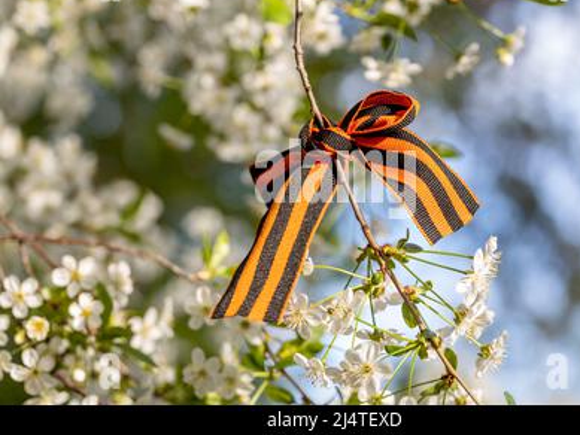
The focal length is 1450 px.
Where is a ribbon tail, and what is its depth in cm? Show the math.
Position in the image: (279, 246)
Endpoints: (243, 316), (328, 161)
Apparent size = √((328 − 243)² + (316 − 161)²) = 177 px
True size ≈ 7.4 cm
Distance = focal length × true size / apparent size = 1450 × 7.4 / 177 = 60.6 cm
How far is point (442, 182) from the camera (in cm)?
62.4
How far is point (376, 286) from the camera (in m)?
0.601
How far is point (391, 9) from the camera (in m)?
0.778
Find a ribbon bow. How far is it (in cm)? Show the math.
Position in the image: (316, 192)
Endpoints: (212, 312), (421, 139)
Apparent size = √((421 − 212)² + (312 − 139)²) = 271 px
True size ≈ 11.6 cm
Distance = focal length × true size / apparent size = 1450 × 11.6 / 271 = 62.1 cm
